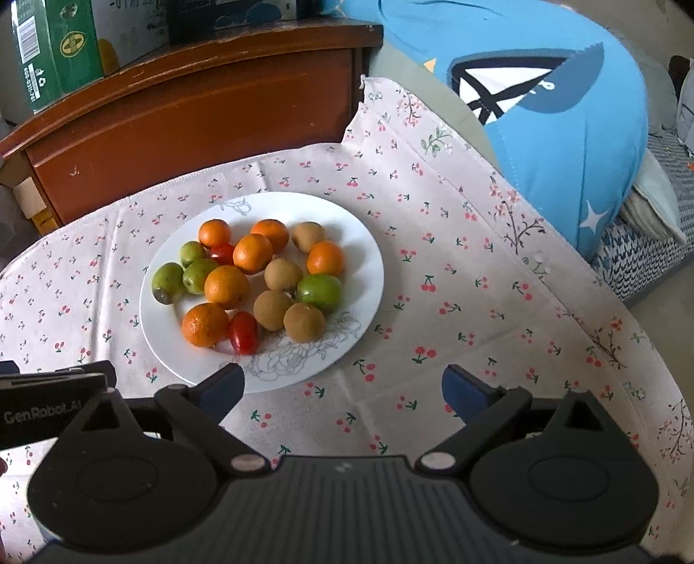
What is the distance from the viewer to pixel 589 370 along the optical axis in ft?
0.608

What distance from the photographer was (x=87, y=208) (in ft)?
1.055

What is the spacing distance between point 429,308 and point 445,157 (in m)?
0.135

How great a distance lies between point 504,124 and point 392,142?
155 mm

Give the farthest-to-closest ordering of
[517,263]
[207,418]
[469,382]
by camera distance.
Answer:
[517,263], [469,382], [207,418]

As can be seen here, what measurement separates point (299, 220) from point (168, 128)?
0.204m

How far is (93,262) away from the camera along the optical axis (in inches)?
10.92

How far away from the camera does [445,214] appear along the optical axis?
0.930 ft

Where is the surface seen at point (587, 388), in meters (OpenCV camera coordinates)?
(0.182, 0.073, 0.183)

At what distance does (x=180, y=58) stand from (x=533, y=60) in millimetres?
316

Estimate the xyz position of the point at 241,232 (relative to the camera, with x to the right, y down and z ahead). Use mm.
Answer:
(-96, -56, 290)

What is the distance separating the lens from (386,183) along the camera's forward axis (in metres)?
0.342

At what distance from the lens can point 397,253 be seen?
0.929ft

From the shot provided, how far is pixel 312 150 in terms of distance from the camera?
1.231 ft

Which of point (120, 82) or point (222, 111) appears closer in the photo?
point (120, 82)

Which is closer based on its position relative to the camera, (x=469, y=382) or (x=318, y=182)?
(x=469, y=382)

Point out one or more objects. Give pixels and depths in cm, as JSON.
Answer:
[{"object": "round white ceramic plate", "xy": [367, 278], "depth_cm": 24.8}]

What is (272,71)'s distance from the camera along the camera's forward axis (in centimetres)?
29.7
